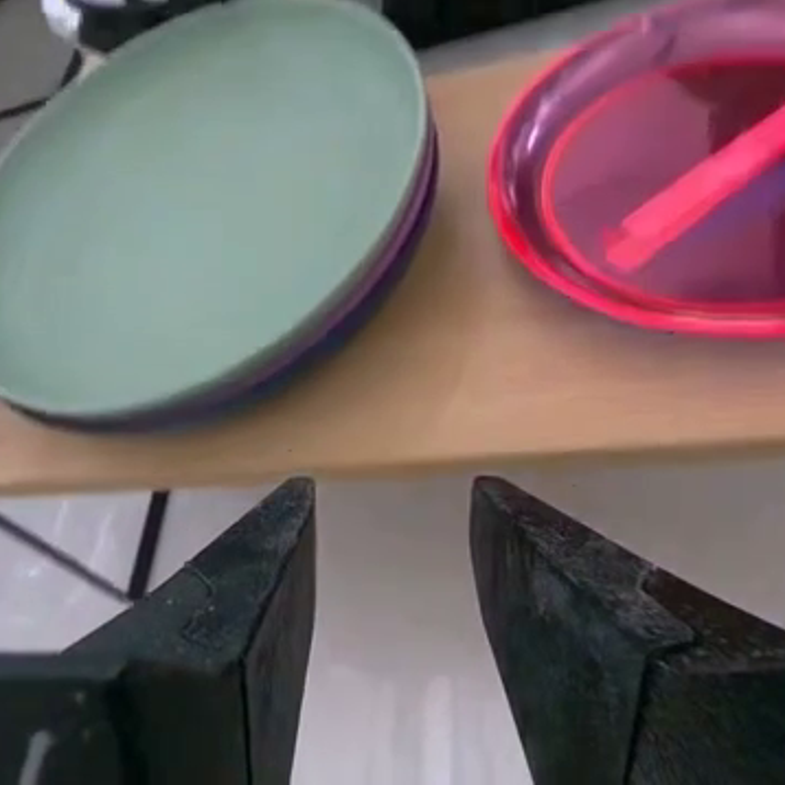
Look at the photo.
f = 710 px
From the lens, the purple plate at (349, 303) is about 8.9 inches away.
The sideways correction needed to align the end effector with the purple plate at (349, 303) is 0.2 inches left.
